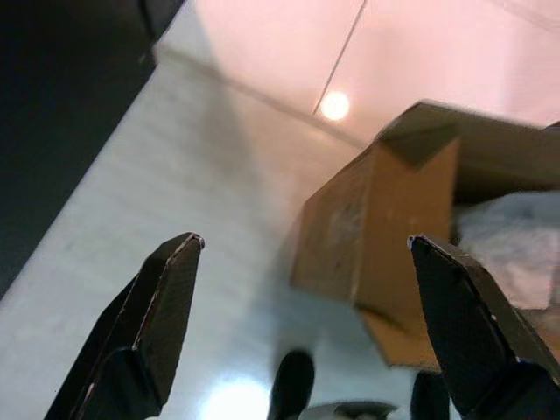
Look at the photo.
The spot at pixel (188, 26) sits 0.791 m from the camera.
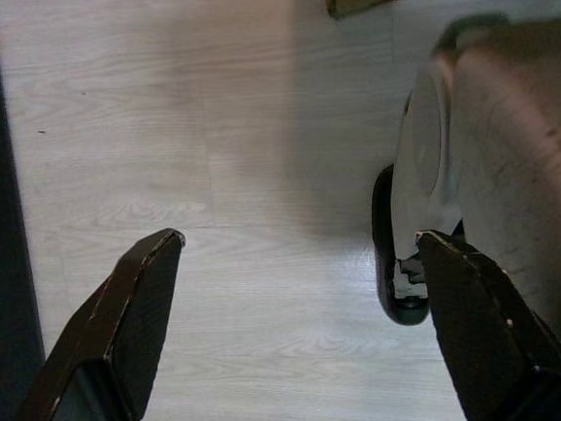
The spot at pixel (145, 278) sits 0.083 m from the camera.
